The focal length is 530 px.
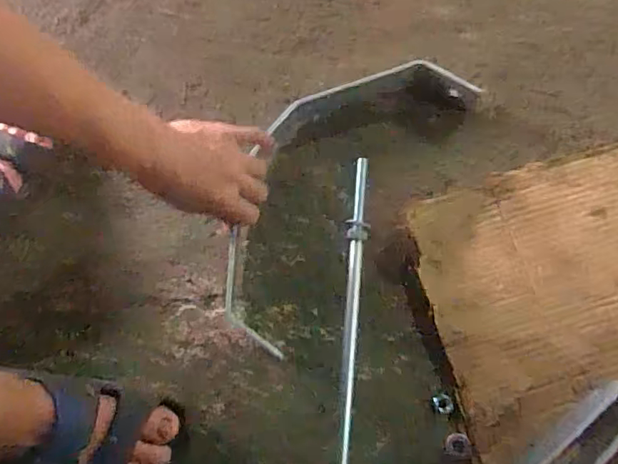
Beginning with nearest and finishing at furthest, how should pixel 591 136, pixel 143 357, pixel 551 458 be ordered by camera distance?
pixel 551 458, pixel 143 357, pixel 591 136

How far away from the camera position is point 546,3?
697mm

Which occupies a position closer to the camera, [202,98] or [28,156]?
[28,156]

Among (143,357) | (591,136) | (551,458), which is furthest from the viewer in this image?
(591,136)

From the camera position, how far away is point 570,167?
2.057 feet

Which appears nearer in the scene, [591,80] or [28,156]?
[28,156]

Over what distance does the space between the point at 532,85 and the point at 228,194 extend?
16.34 inches

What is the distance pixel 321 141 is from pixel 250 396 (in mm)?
308

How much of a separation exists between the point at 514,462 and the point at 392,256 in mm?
243

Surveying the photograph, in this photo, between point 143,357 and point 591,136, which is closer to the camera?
point 143,357

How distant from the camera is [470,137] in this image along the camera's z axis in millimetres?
626

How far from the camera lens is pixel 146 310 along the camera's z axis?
1.966 ft

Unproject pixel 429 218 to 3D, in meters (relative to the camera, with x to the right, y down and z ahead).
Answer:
(0.138, -0.015, 0.604)

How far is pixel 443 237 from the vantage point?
60.0 cm

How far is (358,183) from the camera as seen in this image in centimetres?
51.7

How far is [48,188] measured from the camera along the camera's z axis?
60.0 cm

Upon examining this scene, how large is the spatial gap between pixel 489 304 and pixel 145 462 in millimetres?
397

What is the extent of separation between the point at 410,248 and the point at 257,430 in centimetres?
26.0

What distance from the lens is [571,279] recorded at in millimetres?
592

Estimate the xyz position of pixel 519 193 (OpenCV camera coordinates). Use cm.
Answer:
(24.7, -4.5, 61.7)

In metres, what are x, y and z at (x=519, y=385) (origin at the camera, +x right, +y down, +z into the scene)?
(0.222, 0.162, 0.554)

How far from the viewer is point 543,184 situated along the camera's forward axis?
2.040 feet

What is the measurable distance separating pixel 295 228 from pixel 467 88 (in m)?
0.265
